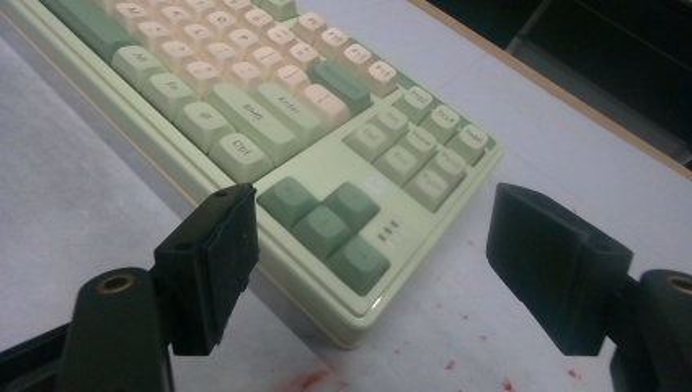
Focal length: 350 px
Suppose the Ctrl key at [237, 154] and a cup placed at the exact middle of the image trade positions. Which way does the Ctrl key at [237, 154] travel, right or left?
1: left
2: right
2

Using clock directions with 12 straight ahead, is the Ctrl key at [237, 154] nearer 3 o'clock or 9 o'clock for someone in front of the camera facing it?
1: 3 o'clock
2: 9 o'clock
1

